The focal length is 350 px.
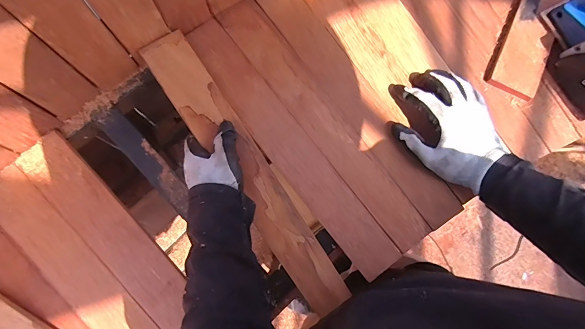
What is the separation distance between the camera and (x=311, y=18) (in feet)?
1.700

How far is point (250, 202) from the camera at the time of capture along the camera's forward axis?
42.3cm

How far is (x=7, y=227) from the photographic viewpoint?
445mm

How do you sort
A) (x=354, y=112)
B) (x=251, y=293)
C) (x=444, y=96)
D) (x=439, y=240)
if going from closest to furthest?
(x=251, y=293) < (x=444, y=96) < (x=354, y=112) < (x=439, y=240)

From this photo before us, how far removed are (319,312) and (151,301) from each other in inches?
8.14

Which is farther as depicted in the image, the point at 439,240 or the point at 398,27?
the point at 439,240

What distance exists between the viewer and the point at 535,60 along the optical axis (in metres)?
0.494

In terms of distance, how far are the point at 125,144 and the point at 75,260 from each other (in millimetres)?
162

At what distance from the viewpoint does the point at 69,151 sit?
1.547 ft

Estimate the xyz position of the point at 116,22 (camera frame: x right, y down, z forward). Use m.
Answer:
(-0.217, -0.175, 0.432)

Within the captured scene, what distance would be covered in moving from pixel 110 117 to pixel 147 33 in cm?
12.8

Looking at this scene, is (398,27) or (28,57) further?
(398,27)

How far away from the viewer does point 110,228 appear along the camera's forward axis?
1.490 ft

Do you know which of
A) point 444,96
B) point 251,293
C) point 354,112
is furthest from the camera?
point 354,112

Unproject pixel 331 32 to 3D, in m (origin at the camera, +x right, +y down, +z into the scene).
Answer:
(0.057, -0.192, 0.512)

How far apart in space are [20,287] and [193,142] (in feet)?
0.894

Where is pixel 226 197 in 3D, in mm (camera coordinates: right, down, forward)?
(-74, 37, 393)

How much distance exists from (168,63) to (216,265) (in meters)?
0.285

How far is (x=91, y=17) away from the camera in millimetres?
407

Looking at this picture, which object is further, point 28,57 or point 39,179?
point 39,179

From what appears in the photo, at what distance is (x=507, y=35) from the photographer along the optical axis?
50.7 centimetres

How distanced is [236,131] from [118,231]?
0.200 metres

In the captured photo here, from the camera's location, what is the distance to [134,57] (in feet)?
1.603
